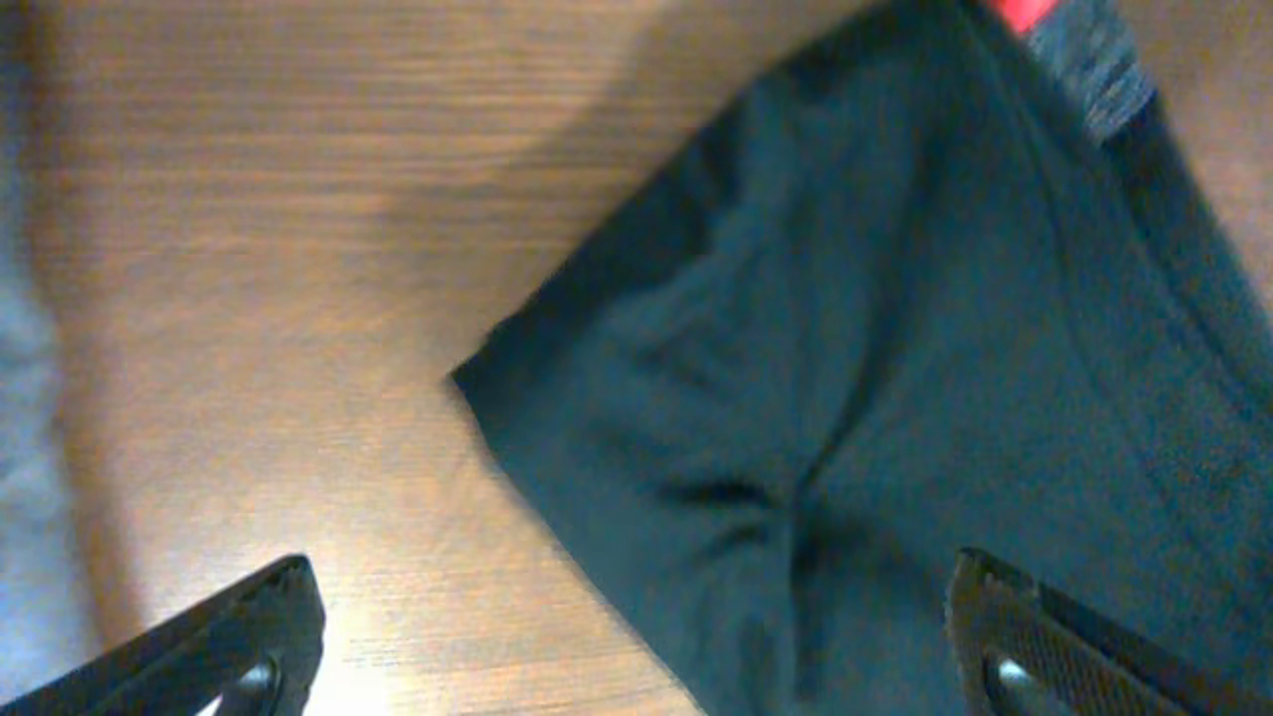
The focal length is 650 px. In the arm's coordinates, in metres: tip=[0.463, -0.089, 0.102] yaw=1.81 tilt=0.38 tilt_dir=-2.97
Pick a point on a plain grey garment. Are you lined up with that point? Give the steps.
Plain grey garment: at (46, 607)
Going straight down, the gripper lands at: (625, 440)
Gap right in the image ≈ -0.169 m
Gap up in the image ≈ -0.047 m
Image right, in the arm's axes = (cos(yaw), sin(yaw)) = (cos(1.81), sin(1.81)) = (-0.237, 0.972)
Image up, in the arm's axes = (-sin(yaw), cos(yaw)) = (-0.972, -0.237)
Move = gap right × image right + gap up × image up = -0.169 × (-0.237, 0.972) + (-0.047) × (-0.972, -0.237) = (0.086, -0.153) m
Goal = tip + move = (0.463, -0.089) + (0.086, -0.153) = (0.549, -0.242) m
Distance to move = √(0.086² + (-0.153)²) = 0.176 m
Lined up (within 0.02 m)? 0.176 ≥ 0.02, so no
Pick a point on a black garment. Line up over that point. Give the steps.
Black garment: at (896, 349)
Going straight down, the gripper lands at: (625, 440)
Gap right in the image ≈ 0.086 m
Gap up in the image ≈ 0.029 m
Image right, in the arm's axes = (cos(yaw), sin(yaw)) = (cos(1.81), sin(1.81)) = (-0.237, 0.972)
Image up, in the arm's axes = (-sin(yaw), cos(yaw)) = (-0.972, -0.237)
Move = gap right × image right + gap up × image up = 0.086 × (-0.237, 0.972) + 0.029 × (-0.972, -0.237) = (-0.049, 0.077) m
Goal = tip + move = (0.463, -0.089) + (-0.049, 0.077) = (0.414, -0.012) m
Distance to move = √((-0.049)² + 0.077²) = 0.091 m
Already lined up (within 0.02 m)? 0.091 ≥ 0.02, so no
